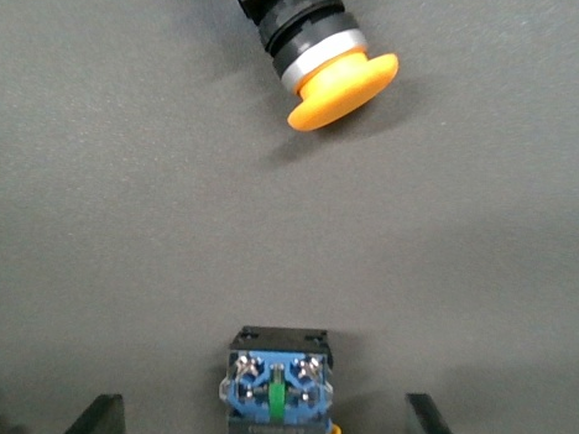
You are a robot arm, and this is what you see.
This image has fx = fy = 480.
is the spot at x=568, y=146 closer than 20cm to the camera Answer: yes
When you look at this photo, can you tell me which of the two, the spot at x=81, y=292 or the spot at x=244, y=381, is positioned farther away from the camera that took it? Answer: spot at x=81, y=292
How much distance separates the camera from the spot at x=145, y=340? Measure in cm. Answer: 18.1
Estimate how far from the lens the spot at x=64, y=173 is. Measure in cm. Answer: 18.0
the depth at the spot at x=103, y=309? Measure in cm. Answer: 18.2
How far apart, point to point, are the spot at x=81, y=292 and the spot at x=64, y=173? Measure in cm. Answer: 4.6
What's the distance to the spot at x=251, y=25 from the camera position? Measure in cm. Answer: 17.3
